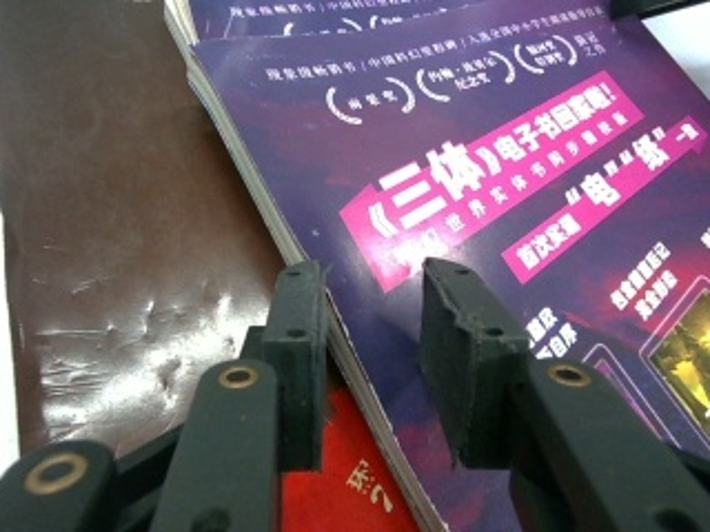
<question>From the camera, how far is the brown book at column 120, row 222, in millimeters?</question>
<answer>119 mm.</answer>
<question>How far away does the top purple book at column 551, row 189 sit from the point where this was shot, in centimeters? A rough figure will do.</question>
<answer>15 cm.</answer>
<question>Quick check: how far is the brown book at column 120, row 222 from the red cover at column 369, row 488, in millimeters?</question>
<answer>88 mm.</answer>
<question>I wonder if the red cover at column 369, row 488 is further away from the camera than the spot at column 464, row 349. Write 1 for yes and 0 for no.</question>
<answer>1</answer>
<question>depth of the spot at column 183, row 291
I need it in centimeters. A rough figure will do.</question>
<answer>12 cm.</answer>
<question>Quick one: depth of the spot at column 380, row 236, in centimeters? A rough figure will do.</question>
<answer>12 cm.</answer>
